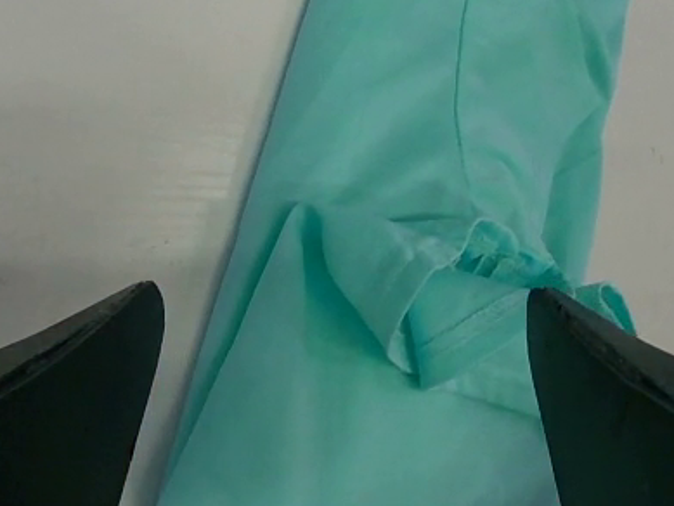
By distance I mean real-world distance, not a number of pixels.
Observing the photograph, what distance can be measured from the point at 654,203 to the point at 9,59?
0.450 m

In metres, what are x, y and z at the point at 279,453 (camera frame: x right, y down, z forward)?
(-0.019, 0.067, 0.232)

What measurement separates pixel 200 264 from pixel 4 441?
150 mm

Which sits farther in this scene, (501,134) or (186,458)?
(501,134)

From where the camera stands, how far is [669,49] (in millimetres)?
507

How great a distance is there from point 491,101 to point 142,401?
9.41 inches

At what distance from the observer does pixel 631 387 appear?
0.294 ft

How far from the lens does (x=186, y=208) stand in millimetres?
233

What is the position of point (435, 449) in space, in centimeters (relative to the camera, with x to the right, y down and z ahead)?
(4.2, 8.3, 29.0)

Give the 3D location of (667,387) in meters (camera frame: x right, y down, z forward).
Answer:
(0.043, 0.018, 0.087)

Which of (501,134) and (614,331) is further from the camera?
(501,134)

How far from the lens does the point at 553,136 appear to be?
37.5cm

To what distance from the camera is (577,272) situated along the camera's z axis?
15.60 inches

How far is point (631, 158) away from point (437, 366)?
28.8 centimetres

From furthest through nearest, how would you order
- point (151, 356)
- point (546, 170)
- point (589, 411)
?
point (546, 170) → point (151, 356) → point (589, 411)

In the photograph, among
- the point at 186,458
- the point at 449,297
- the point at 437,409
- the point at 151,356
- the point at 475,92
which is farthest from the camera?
the point at 475,92

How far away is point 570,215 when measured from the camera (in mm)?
389

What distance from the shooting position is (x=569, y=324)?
0.118 meters

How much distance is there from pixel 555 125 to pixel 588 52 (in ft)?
0.175

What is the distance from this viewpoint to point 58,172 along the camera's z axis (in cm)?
20.3

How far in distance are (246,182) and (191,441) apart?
0.090 meters

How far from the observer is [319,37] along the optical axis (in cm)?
25.6

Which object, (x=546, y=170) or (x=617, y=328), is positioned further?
(x=546, y=170)
